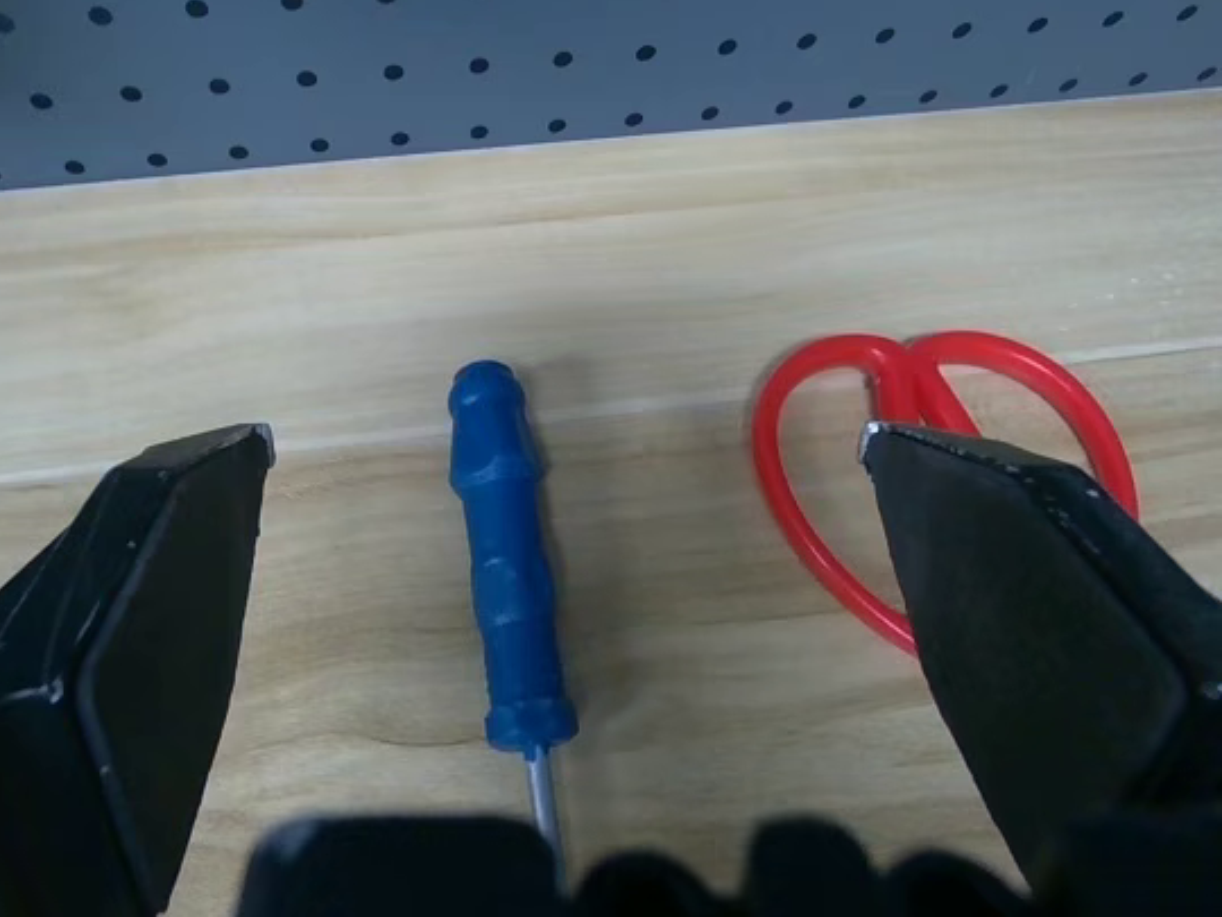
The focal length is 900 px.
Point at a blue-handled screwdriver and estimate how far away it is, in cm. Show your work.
Pixel: (510, 555)
Endpoints: (479, 626), (555, 615)
Span in the image = √((555 − 479)² + (626 − 615)²) = 77 px
True span ≈ 1.6 cm
Distance = focal length × true span / span in the image = 900 × 1.6 / 77 = 18.7 cm
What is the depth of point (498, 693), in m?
0.177
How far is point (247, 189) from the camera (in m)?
0.271
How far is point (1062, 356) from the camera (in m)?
0.234
